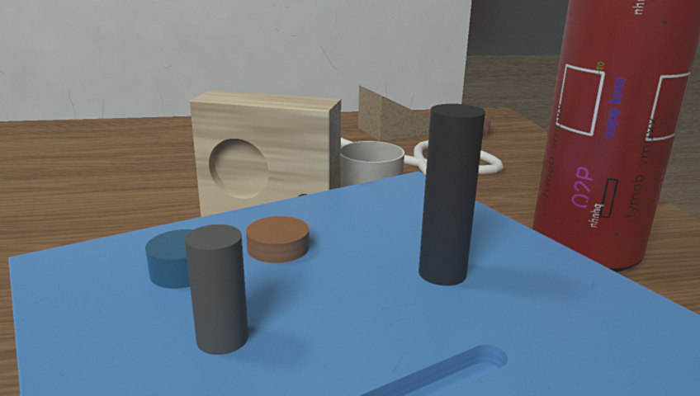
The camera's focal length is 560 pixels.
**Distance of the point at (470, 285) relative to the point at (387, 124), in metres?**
About 0.27 metres

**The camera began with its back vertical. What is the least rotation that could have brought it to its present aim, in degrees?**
About 23 degrees

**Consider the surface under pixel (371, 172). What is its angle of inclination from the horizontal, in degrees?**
About 89 degrees

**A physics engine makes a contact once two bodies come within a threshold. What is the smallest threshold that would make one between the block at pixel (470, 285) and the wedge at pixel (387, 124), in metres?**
About 0.15 metres

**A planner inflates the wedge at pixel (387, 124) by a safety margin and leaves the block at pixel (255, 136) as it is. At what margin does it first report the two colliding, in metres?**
About 0.15 metres

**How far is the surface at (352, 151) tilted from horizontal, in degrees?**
About 90 degrees

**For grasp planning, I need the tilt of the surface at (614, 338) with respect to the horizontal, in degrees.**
About 0 degrees

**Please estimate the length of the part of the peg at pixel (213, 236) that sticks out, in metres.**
About 0.03 metres

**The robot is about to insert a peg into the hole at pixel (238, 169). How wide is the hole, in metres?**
About 0.03 metres

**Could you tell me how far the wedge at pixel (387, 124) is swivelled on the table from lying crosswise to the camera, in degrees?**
About 25 degrees

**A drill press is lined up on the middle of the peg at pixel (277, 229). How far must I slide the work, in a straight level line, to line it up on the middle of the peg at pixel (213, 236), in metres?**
About 0.06 metres

